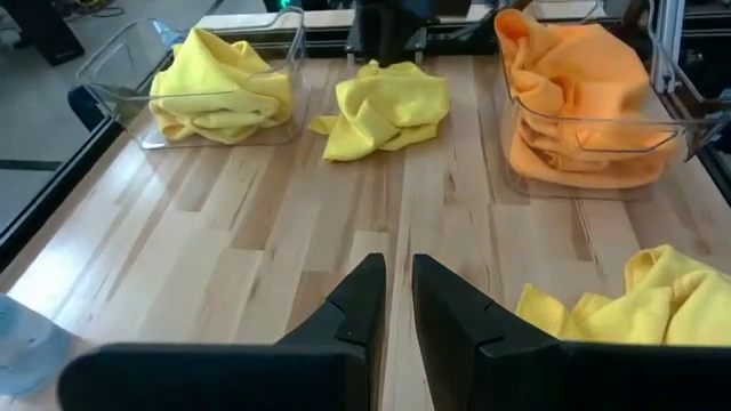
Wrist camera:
- Please tell me the depth of the point at (342, 57) as seen from the camera. (in cm) Just the number.
= 61.2
- Depth ordering question: the point at (593, 31) in front of the point at (197, 313) relative to the camera? Write 1 for yes and 0 for no.
= 0
- In three-dimensional space, how far apart are the point at (197, 313) and the point at (117, 247), in cm? Just the number.
= 13.8
